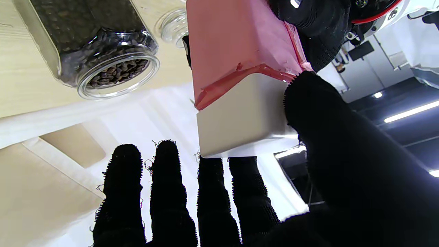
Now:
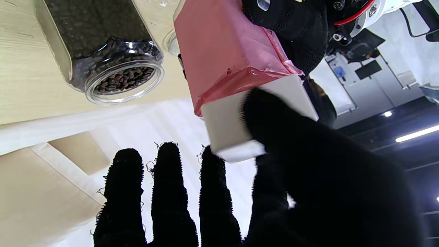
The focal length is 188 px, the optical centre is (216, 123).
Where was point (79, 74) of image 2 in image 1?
[68, 69]
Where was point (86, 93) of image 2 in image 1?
[78, 89]
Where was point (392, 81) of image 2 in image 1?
[384, 62]
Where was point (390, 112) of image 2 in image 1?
[380, 93]
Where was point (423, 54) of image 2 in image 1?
[416, 35]
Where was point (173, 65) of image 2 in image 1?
[165, 52]
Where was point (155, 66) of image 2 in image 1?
[150, 58]
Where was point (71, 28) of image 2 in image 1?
[56, 19]
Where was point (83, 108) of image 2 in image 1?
[74, 100]
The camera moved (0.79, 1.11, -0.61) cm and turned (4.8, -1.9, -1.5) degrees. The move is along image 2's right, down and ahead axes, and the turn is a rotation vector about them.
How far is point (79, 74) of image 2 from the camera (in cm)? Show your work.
In image 1: (68, 69)
Lens distortion: small
With the camera's turn undone = (68, 69) rotated by (-4.8, 1.9, 1.5) degrees = (82, 83)
Shift in y = 83 - 74 = 9 px, too small to triangulate
Depth ≈ 19.8 cm
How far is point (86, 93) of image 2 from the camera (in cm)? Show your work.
In image 1: (78, 89)
Lens distortion: small
With the camera's turn undone = (78, 89) rotated by (-4.8, 1.9, 1.5) degrees = (90, 102)
Shift in y = 102 - 93 = 9 px, too small to triangulate
Depth ≈ 20.4 cm
